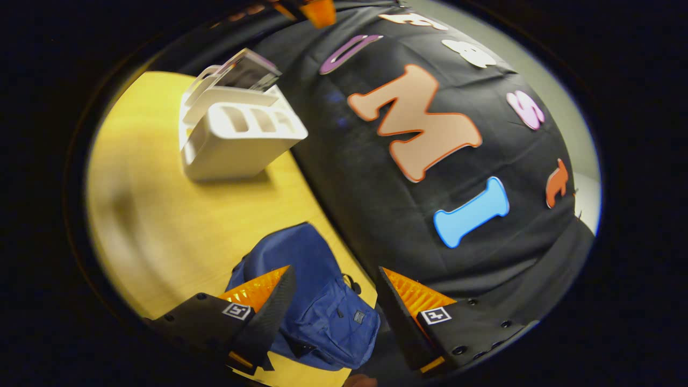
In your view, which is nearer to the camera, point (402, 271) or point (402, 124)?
point (402, 124)

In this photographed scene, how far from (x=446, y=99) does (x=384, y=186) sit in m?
0.381

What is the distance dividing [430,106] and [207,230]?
63.9 cm

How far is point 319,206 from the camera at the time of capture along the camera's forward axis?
0.645 m

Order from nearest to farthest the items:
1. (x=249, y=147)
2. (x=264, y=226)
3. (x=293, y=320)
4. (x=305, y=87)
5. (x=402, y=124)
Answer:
(x=293, y=320)
(x=249, y=147)
(x=264, y=226)
(x=402, y=124)
(x=305, y=87)

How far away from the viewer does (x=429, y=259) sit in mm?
524

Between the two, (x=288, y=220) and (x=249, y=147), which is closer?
(x=249, y=147)

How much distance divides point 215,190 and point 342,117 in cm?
44.4

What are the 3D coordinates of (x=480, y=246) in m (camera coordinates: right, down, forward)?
(0.489, 0.194, 0.451)

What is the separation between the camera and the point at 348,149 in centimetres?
53.5

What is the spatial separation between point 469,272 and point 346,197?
58.7 cm

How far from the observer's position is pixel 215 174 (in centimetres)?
28.0

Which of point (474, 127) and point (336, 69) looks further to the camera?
point (336, 69)

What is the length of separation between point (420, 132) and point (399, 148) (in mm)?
86

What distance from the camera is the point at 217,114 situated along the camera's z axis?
0.202m

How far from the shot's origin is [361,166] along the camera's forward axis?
535mm

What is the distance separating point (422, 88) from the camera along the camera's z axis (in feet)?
1.247

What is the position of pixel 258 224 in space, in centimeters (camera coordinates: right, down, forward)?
(-19.0, 6.6, 35.0)

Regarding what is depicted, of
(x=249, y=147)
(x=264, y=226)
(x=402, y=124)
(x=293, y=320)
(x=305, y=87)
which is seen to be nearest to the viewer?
(x=293, y=320)

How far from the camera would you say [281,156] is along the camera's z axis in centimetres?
60.6

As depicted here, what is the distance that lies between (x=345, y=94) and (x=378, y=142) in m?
0.222

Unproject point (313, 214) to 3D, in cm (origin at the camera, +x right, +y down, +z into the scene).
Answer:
(-10.4, 6.3, 57.7)

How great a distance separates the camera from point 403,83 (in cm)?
39.3
